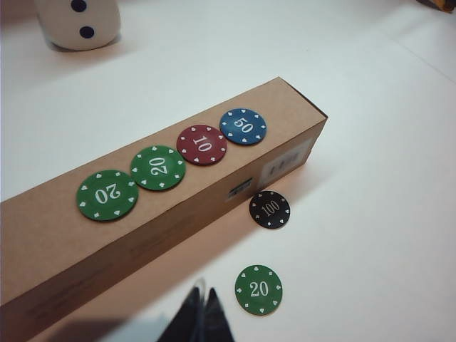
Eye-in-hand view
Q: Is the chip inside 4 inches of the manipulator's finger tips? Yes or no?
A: No.
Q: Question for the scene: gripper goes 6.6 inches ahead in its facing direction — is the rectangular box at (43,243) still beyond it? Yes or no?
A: No.
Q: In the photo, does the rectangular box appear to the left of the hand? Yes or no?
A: Yes.
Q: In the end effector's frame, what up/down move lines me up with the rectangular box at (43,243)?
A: 2.1 inches down.
